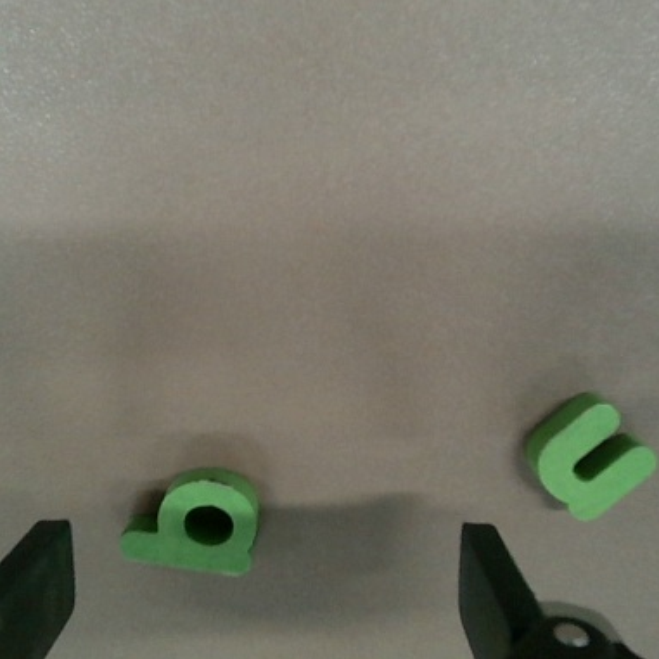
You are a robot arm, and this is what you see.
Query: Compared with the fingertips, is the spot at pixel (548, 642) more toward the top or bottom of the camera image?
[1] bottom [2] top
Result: 1
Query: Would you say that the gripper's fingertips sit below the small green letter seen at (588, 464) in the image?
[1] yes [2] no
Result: 1
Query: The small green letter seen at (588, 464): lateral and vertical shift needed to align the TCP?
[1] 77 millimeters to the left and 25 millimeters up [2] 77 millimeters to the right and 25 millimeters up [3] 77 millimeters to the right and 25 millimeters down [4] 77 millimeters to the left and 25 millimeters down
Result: 2
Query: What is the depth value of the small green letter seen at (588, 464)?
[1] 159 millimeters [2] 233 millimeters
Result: 1
